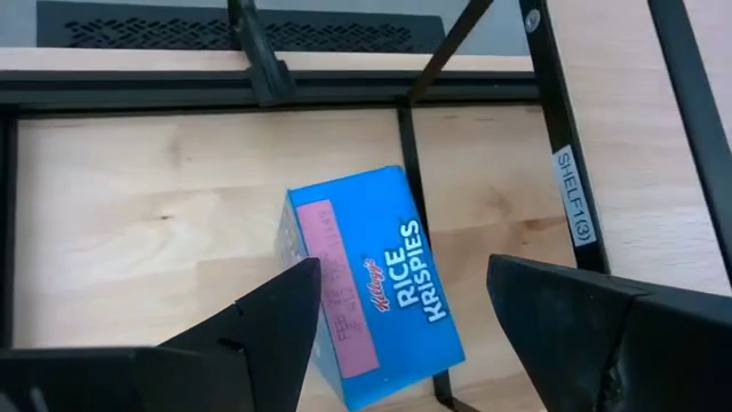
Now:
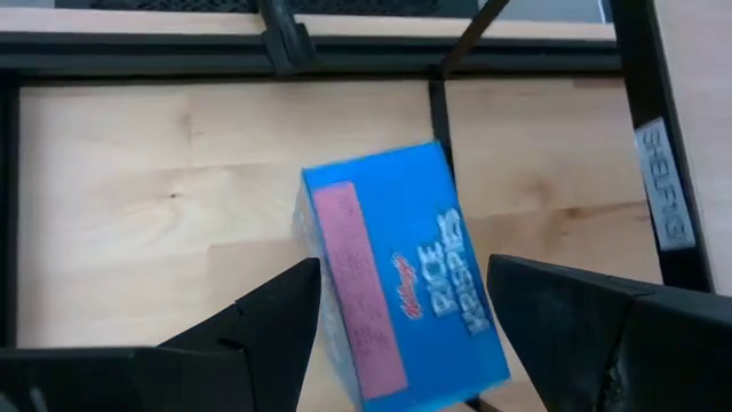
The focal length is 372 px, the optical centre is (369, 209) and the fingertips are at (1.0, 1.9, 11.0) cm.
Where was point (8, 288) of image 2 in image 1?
[3, 305]
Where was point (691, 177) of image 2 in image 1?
[592, 191]
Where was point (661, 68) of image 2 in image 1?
[565, 102]
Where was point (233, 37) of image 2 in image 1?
[219, 72]
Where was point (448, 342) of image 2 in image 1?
[412, 329]
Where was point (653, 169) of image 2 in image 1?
[567, 185]
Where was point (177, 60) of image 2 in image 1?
[167, 94]
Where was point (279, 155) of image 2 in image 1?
[263, 178]
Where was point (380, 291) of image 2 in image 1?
[354, 288]
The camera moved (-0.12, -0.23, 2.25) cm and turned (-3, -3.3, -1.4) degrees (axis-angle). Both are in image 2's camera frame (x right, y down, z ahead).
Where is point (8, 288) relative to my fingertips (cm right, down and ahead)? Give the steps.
Match in image 1: (3, 305)
Lens distortion: small
With the camera's turn undone = (3, 305) rotated by (3, 3.3, 1.4) degrees = (45, 272)
Shift in x = 45 - 8 = 37 px
Pixels from centre = 45 - 369 = -324 px
Depth = (focal length × move right - pixels from centre × move ahead) / shift = (372 × (-0.12) - (-324) × 2.25) / 37 = (-44.64 - (-729)) / 37 = 684.36 / 37 = 18.5 cm
Right of the camera ≈ -18.2 cm
Down from the camera ≈ 4.0 cm
Offset = (right, down, depth) - fingertips = (-18.2, 4.0, 18.5) - (1.0, 1.9, 11.0) = (-19.2, 2.1, 7.5) cm
Would the fingertips close on that exact spot? no
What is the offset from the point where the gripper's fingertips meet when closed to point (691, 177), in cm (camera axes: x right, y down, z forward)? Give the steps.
Match in image 1: (592, 191)
Lens distortion: small
With the camera's turn undone = (592, 191) rotated by (3, 3.3, 1.4) degrees = (624, 176)
Shift in x = 624 - 691 = -67 px
Pixels from centre = 624 - 369 = 255 px
Depth = (focal length × move right - pixels from centre × move ahead) / shift = (372 × (-0.12) - 255 × 2.25) / (-67) = (-44.64 - 573.75) / (-67) = -618.39 / (-67) = 9.2 cm
Right of the camera = (x - centre x) × depth / focal length = (691 - 369) × 9.2 / 372 = 8.0 cm
Down from the camera = (y - centre y) × depth / focal length = (177 - 209) × 9.2 / 372 = -0.8 cm
Offset = (right, down, depth) - fingertips = (8.0, -0.8, 9.2) - (1.0, 1.9, 11.0) = (7.0, -2.7, -1.8) cm
Would the fingertips close on that exact spot? no
